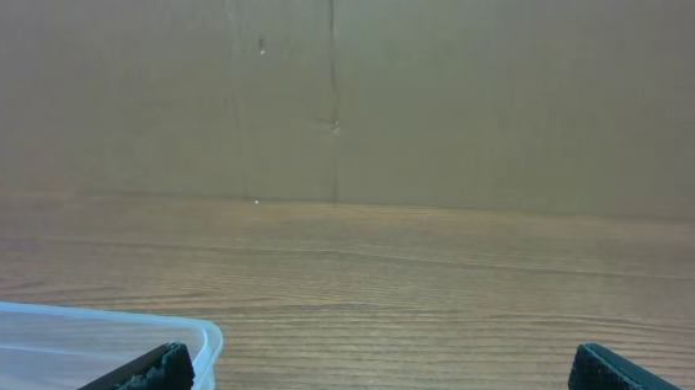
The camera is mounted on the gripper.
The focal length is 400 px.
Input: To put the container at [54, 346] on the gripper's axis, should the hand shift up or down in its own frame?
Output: Go down.
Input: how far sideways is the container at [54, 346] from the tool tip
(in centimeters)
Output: Just about 20.7 centimetres left.
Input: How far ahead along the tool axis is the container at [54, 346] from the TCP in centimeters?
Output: 12.5 centimetres along the approach axis.
